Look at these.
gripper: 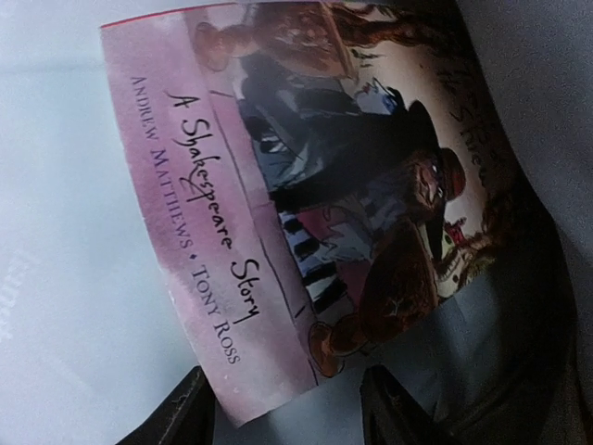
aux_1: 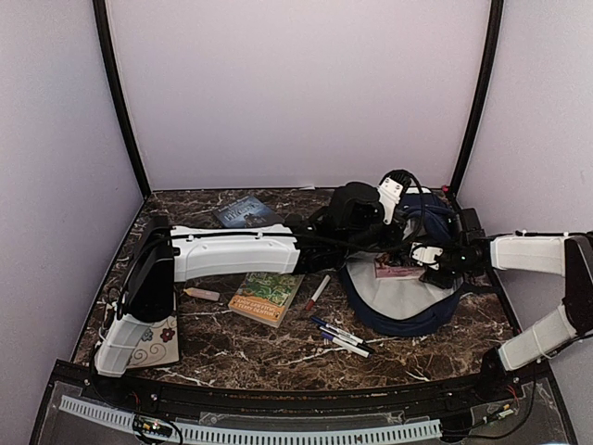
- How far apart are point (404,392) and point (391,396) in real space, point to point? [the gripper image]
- It comes to 4 millimeters.
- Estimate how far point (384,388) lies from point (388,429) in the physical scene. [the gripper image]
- approx 12 millimeters
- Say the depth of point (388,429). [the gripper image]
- That's 71 millimeters.
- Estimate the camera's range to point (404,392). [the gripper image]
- 74 millimeters, roughly.
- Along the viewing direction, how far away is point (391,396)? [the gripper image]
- Somewhere near 73 millimeters.
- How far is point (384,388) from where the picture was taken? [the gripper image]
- Approximately 77 millimeters.
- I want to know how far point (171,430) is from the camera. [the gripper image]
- 60 millimeters, roughly.
